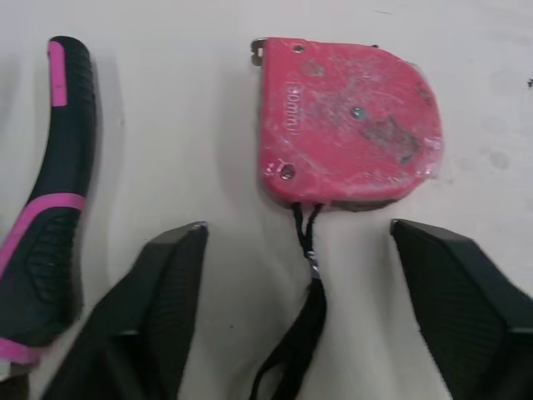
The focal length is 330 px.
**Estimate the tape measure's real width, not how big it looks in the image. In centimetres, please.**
6.1cm

